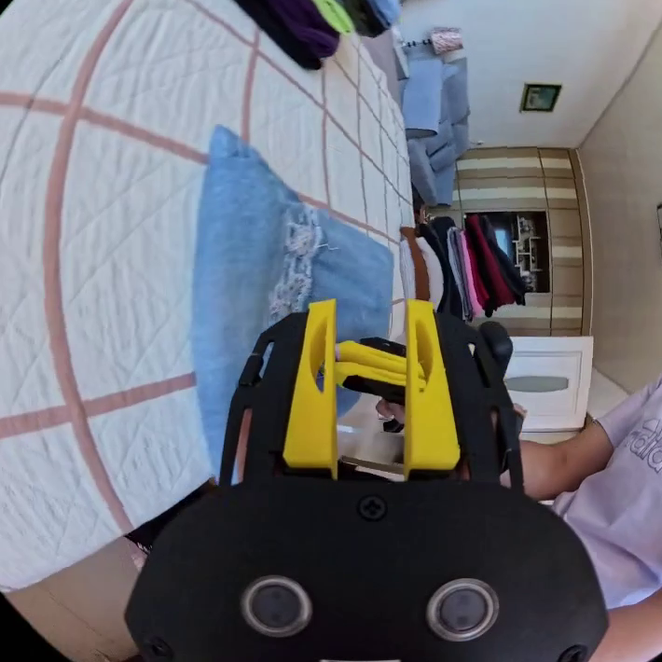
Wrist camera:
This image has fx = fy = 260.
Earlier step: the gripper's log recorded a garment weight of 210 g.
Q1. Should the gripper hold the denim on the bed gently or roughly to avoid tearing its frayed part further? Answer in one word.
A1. Gently

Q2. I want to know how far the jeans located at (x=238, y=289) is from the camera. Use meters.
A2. 0.233

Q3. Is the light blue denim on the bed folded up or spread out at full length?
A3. Folded up

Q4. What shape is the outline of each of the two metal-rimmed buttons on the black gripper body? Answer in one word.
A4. Round

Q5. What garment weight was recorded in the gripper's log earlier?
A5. 210 g

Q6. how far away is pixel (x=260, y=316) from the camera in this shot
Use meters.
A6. 0.265

